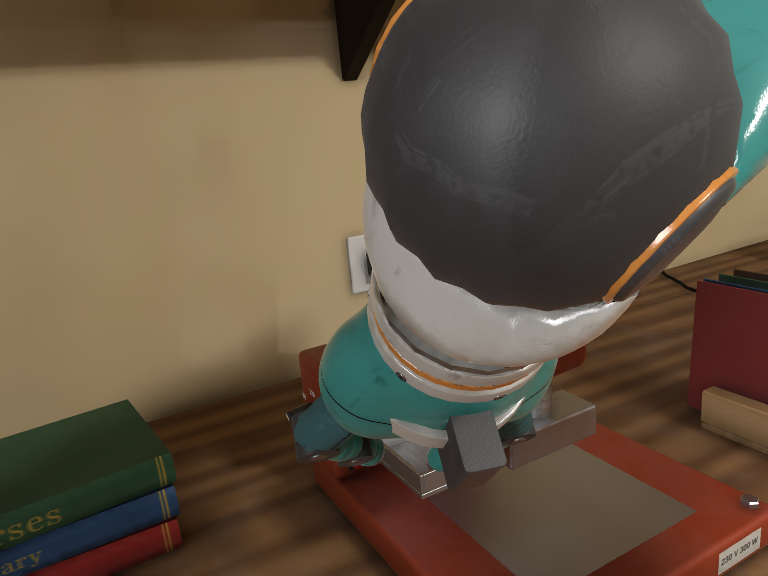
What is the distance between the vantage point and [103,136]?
2.321 feet

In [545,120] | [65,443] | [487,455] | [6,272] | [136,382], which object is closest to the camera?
[545,120]

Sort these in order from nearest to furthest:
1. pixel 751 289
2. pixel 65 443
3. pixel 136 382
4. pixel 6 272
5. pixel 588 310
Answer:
pixel 588 310 < pixel 65 443 < pixel 751 289 < pixel 6 272 < pixel 136 382

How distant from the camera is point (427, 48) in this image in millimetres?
103

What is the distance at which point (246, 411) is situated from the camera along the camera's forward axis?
78.3 cm

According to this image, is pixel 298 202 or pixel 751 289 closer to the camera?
pixel 751 289

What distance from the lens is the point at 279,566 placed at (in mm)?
502

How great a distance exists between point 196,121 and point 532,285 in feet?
2.364

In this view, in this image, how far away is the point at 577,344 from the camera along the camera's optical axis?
13.9 cm

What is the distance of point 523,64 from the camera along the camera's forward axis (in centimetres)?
9.4

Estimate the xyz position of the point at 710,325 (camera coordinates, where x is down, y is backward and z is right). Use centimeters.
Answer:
(3.9, -64.1, 33.6)

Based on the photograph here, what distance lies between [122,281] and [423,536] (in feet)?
1.578

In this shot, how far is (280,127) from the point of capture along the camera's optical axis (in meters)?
0.807

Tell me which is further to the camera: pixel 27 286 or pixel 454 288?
pixel 27 286

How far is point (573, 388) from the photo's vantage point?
30.00 inches

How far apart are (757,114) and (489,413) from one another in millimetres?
118

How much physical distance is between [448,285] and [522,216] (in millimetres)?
50

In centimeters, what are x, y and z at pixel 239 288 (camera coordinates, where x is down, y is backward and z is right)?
(0.1, -82.0, -19.1)

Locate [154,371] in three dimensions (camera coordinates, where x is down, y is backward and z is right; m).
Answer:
(0.106, -0.786, -0.290)

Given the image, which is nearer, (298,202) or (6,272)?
(6,272)

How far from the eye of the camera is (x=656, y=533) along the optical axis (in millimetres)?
455

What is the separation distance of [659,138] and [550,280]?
0.028 m

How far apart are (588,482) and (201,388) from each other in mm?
510
